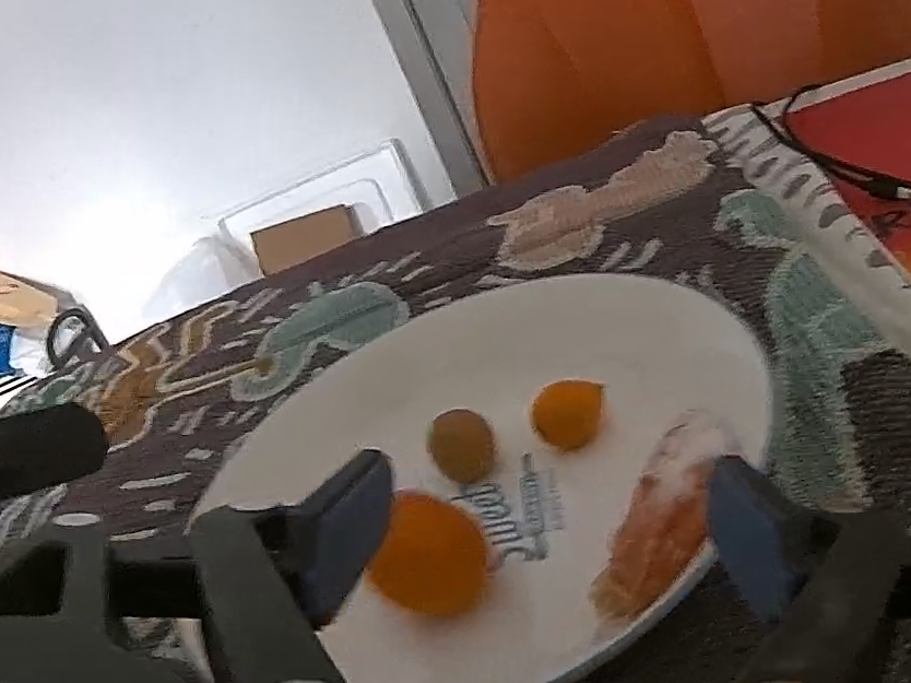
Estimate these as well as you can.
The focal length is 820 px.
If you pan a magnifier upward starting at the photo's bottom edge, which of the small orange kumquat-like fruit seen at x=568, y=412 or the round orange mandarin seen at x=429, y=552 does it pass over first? the round orange mandarin
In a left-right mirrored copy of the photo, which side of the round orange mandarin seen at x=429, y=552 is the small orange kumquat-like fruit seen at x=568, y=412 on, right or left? left
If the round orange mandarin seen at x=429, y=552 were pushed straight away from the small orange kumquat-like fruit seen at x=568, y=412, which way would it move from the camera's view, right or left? left
